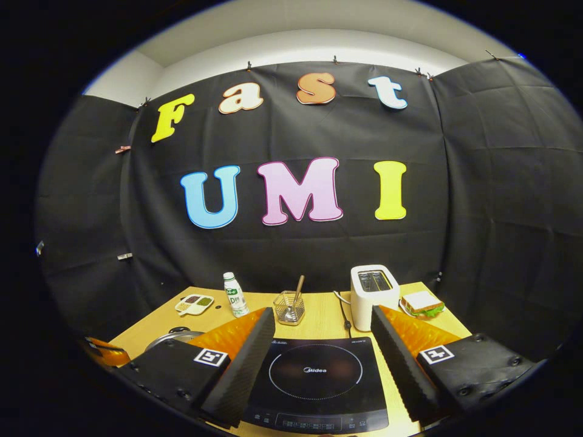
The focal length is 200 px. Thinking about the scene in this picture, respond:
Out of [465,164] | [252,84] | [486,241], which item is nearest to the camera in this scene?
[486,241]

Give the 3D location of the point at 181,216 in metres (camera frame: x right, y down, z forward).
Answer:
(-0.606, -0.017, 0.942)

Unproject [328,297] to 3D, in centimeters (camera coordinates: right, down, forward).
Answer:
(14.6, 37.0, 73.6)

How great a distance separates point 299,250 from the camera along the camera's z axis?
94.7 cm

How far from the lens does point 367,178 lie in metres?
0.887

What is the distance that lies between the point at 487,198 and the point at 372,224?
63.6 centimetres

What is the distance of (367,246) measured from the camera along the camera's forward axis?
901 mm

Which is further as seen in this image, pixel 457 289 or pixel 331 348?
pixel 457 289

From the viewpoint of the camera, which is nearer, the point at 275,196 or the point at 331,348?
the point at 331,348

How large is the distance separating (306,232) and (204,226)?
1.764ft

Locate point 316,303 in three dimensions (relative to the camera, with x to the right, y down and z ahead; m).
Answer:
(0.088, 0.382, 0.704)

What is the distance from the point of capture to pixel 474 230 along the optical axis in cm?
64.2

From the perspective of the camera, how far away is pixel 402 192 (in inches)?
34.13

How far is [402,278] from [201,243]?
1106 millimetres

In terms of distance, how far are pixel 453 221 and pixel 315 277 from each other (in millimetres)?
833

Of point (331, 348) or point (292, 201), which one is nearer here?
point (331, 348)

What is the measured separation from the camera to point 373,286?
1.591ft

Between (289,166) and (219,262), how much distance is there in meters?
0.672

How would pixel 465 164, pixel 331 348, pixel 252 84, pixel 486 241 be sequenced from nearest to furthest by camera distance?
pixel 331 348
pixel 486 241
pixel 465 164
pixel 252 84

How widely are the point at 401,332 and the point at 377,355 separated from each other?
1.469 ft

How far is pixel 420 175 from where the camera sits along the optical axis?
0.849m

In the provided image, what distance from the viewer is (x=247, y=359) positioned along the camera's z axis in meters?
0.074

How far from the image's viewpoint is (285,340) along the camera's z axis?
16.95 inches
